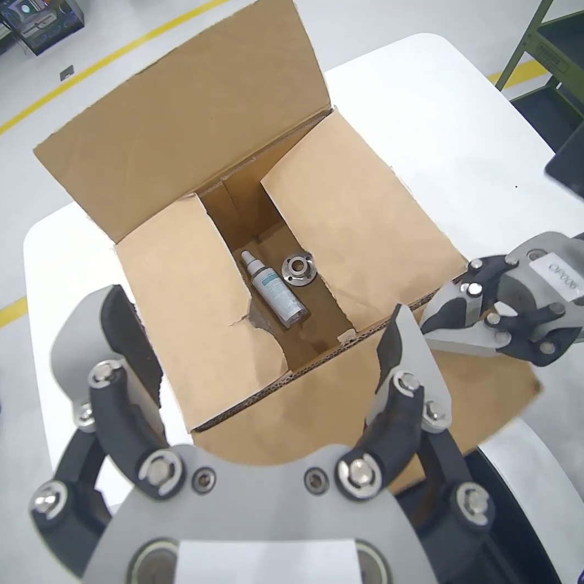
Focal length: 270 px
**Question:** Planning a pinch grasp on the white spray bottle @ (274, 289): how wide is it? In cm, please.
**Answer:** The white spray bottle @ (274, 289): about 3.8 cm.

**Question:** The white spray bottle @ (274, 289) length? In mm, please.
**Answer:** I make the white spray bottle @ (274, 289) about 138 mm.

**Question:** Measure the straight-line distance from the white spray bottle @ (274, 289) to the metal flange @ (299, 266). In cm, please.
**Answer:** Somewhere around 5.9 cm.

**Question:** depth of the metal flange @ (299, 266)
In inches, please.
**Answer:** 15.7 in or so.

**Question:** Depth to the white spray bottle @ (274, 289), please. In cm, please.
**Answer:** Somewhere near 37.1 cm.

